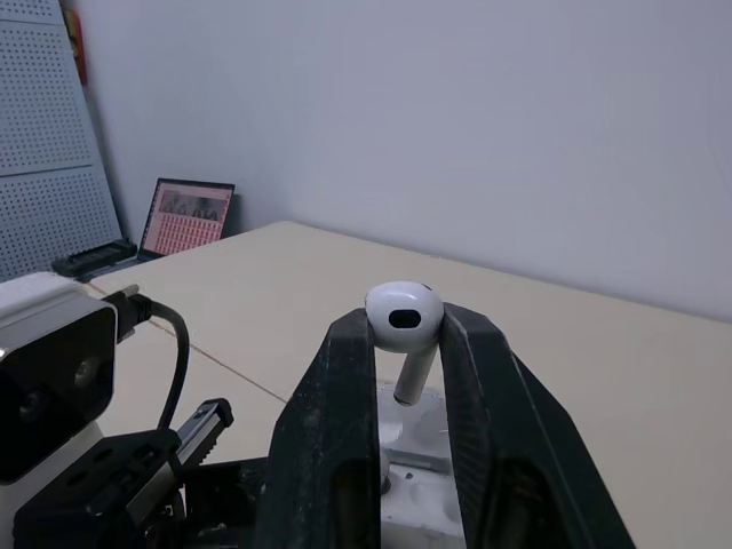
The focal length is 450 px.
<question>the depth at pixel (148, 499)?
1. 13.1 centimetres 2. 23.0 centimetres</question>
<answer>1</answer>
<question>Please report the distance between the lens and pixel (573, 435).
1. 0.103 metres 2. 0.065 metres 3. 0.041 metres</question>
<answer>2</answer>
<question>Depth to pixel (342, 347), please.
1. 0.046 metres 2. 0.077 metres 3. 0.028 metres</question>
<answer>2</answer>
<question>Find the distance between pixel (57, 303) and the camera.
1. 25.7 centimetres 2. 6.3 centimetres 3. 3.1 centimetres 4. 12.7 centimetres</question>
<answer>4</answer>
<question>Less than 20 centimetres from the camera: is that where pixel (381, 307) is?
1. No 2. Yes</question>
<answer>2</answer>
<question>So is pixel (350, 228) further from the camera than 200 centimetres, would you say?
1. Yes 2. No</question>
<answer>2</answer>
